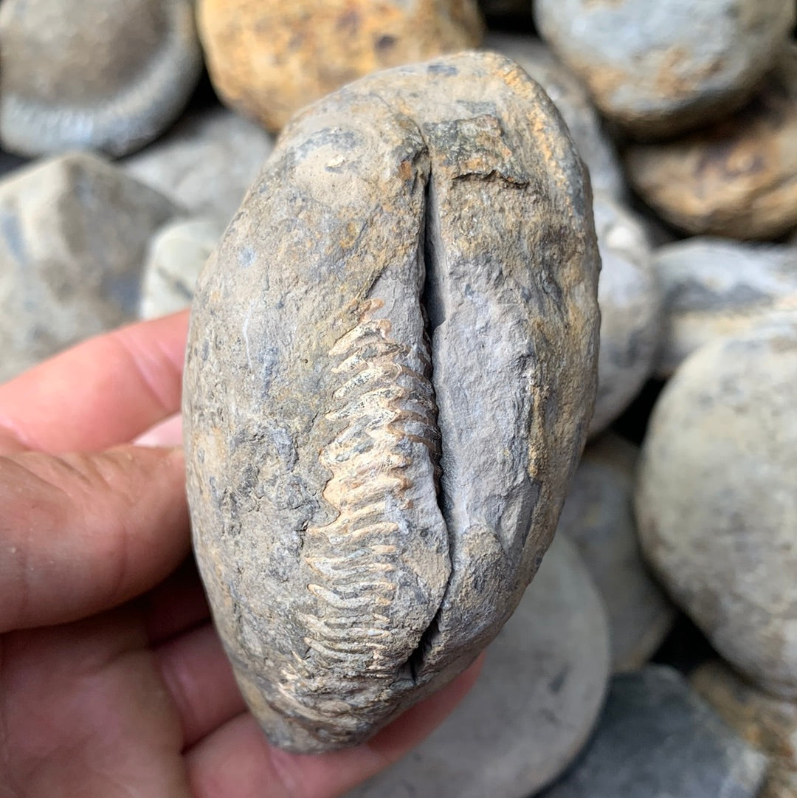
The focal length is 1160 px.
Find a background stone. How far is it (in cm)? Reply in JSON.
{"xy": [623, 311], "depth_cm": 23.7}
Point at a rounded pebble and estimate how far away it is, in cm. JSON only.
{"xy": [617, 551], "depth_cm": 25.3}
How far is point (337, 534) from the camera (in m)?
0.16
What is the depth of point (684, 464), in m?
0.23
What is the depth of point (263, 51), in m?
0.27
